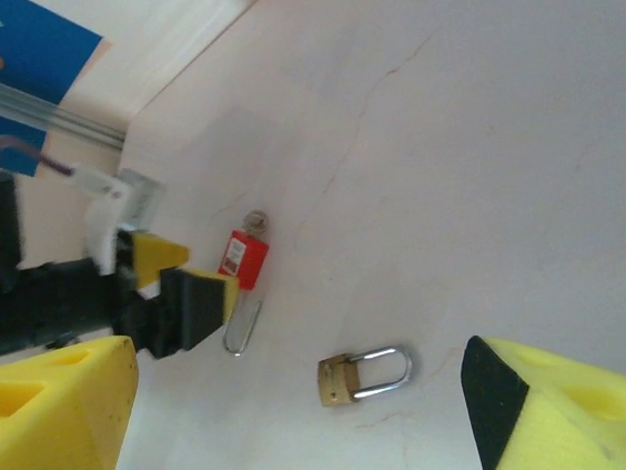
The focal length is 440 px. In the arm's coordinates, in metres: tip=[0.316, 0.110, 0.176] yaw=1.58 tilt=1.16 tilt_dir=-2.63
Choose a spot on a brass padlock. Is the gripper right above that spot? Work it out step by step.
Brass padlock: pixel (337, 375)
Where the gripper would land: (577, 391)
Gap right in the image ~ -0.133 m
Gap up in the image ~ 0.015 m
Image right, in the arm's axes = (cos(yaw), sin(yaw)) = (cos(1.58), sin(1.58)) = (-0.009, 1.000)
Image up, in the arm's axes = (-sin(yaw), cos(yaw)) = (-1.000, -0.009)
Move = gap right * image right + gap up * image up = -0.133 * (-0.009, 1.000) + 0.015 * (-1.000, -0.009) = (-0.014, -0.133) m
Goal = tip + move = (0.316, 0.110) + (-0.014, -0.133) = (0.302, -0.023) m
Distance to move = sqrt((-0.014)**2 + (-0.133)**2) = 0.134 m
Lined up (within 0.02 m)? 0.134 >= 0.02, so no
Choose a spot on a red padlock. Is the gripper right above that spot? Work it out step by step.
Red padlock: pixel (244, 256)
Where the gripper would land: (577, 391)
Gap right in the image ~ -0.233 m
Gap up in the image ~ 0.120 m
Image right, in the arm's axes = (cos(yaw), sin(yaw)) = (cos(1.58), sin(1.58)) = (-0.009, 1.000)
Image up, in the arm's axes = (-sin(yaw), cos(yaw)) = (-1.000, -0.009)
Move = gap right * image right + gap up * image up = -0.233 * (-0.009, 1.000) + 0.120 * (-1.000, -0.009) = (-0.118, -0.234) m
Goal = tip + move = (0.316, 0.110) + (-0.118, -0.234) = (0.198, -0.124) m
Distance to move = sqrt((-0.118)**2 + (-0.234)**2) = 0.262 m
Lined up (within 0.02 m)? 0.262 >= 0.02, so no
